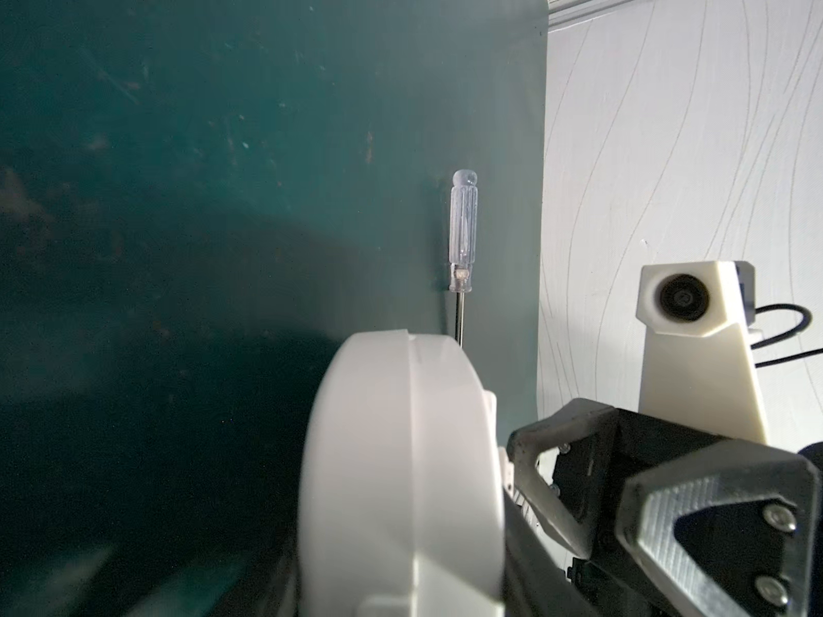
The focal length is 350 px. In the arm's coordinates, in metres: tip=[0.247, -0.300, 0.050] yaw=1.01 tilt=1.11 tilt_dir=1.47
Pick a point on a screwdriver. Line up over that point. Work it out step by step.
Screwdriver: at (464, 178)
Where the gripper would land: (293, 457)
Error right in the image: about 0.134 m
Error up in the image: about 0.116 m
Image right, in the arm's axes = (cos(yaw), sin(yaw)) = (cos(1.01), sin(1.01)) = (0.532, 0.847)
Image up, in the arm's axes = (-sin(yaw), cos(yaw)) = (-0.847, 0.532)
Move = error right * image right + error up * image up = 0.134 * (0.532, 0.847) + 0.116 * (-0.847, 0.532) = (-0.027, 0.175) m
Goal = tip + move = (0.247, -0.300) + (-0.027, 0.175) = (0.220, -0.125) m
Length of the move = sqrt((-0.027)^2 + 0.175^2) = 0.177 m
Lined up before the move (within 0.02 m)? 0.177 >= 0.02, so no
